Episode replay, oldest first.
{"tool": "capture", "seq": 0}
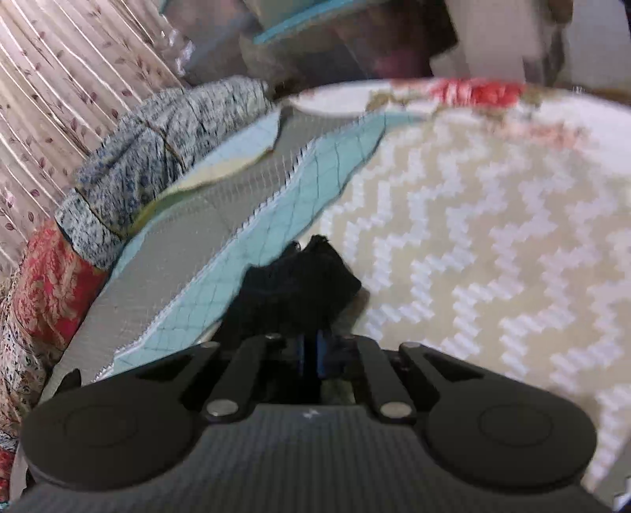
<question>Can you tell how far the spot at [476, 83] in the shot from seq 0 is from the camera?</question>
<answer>0.237 m.</answer>
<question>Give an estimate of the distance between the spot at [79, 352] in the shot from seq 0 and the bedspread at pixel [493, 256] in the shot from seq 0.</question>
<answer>0.524 m.</answer>
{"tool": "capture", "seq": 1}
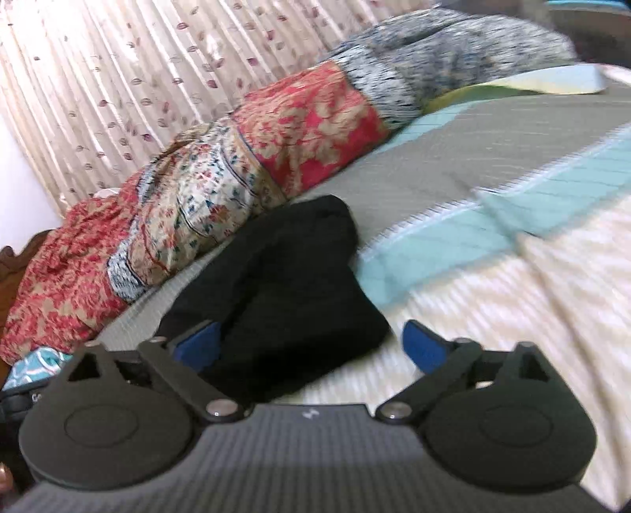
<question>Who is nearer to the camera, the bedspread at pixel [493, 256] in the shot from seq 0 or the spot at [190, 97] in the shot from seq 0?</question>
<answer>The bedspread at pixel [493, 256] in the shot from seq 0.</answer>
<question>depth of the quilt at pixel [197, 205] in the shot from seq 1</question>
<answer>0.532 m.</answer>
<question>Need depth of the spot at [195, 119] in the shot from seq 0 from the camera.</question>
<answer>0.492 m.</answer>
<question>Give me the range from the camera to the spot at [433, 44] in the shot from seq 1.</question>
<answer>0.454 m.</answer>
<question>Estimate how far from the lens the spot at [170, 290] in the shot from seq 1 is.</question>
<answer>0.534 m.</answer>
